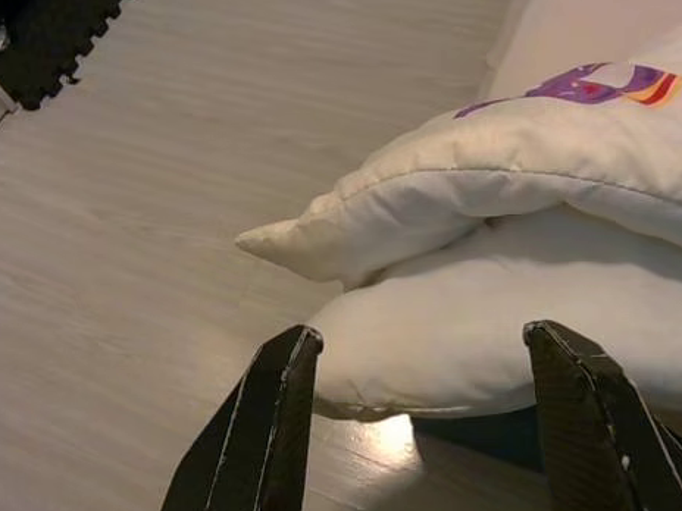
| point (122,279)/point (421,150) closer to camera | point (421,150) |
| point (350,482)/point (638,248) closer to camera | point (638,248) |
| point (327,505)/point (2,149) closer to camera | point (327,505) |
